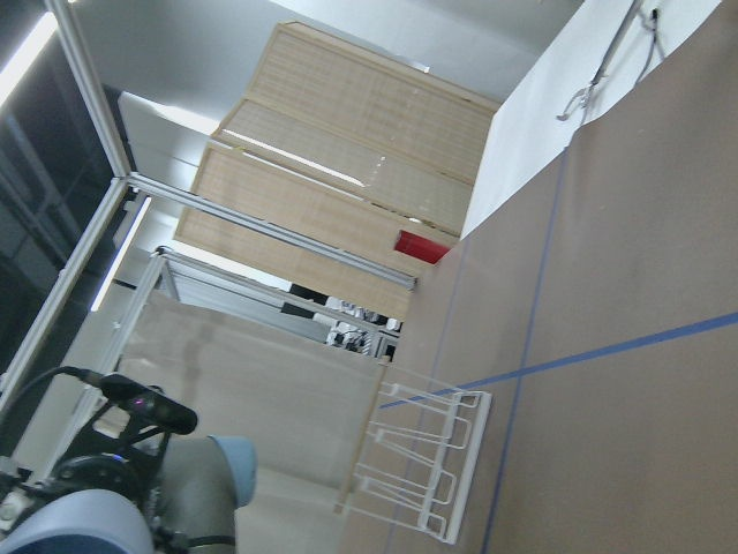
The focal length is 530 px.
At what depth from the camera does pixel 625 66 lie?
3.402 feet

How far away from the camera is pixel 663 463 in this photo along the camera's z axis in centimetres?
46.9

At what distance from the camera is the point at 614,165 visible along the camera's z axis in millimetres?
731

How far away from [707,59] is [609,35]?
63.5cm

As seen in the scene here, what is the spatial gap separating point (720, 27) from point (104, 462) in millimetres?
767

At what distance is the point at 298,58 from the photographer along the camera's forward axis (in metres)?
2.446

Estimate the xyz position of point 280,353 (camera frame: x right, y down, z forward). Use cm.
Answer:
(-34.9, 31.0, 210.2)

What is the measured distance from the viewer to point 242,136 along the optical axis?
2.150m

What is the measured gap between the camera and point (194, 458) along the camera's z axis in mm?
528

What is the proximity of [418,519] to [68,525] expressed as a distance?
760 millimetres

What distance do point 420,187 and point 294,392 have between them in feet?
3.321

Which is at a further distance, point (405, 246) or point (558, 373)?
point (405, 246)

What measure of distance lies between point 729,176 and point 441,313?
800 millimetres

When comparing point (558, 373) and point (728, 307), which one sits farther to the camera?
point (558, 373)

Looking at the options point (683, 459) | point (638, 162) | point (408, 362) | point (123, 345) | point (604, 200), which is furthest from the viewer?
point (123, 345)

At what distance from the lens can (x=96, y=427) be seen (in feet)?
1.574

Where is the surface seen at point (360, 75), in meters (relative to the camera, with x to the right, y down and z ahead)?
(-0.042, -0.933, 2.488)

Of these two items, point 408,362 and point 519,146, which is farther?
point 519,146

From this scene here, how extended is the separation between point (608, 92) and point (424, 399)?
0.738 meters

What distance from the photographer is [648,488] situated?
47.5cm

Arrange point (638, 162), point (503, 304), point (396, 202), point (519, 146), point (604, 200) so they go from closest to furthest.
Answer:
point (638, 162), point (604, 200), point (503, 304), point (519, 146), point (396, 202)

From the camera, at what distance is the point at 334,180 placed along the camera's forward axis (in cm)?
217.9

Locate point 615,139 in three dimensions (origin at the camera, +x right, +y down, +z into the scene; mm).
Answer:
(349, -193, 754)
